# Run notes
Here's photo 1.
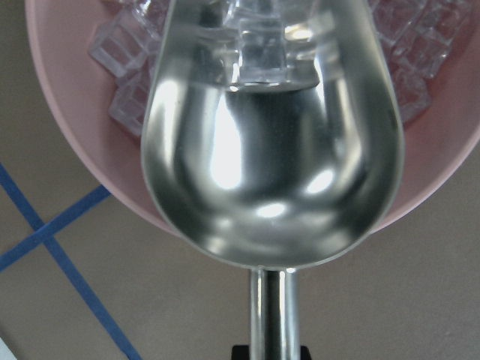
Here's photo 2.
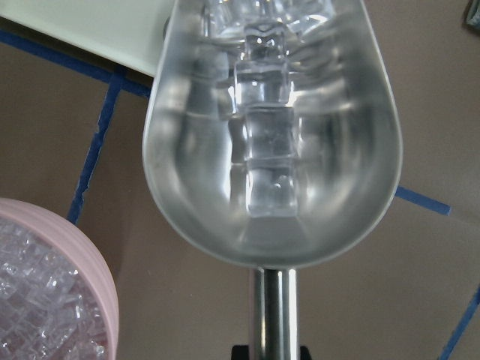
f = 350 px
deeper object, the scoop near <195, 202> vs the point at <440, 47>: point at <440, 47>
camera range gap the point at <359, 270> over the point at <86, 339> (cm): 5
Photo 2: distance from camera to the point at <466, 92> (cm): 31
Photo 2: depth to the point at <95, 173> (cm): 31
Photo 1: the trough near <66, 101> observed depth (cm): 16
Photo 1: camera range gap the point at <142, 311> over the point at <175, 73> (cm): 12
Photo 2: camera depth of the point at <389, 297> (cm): 34
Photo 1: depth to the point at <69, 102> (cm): 16
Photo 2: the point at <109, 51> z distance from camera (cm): 28
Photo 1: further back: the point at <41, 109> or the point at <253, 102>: point at <41, 109>
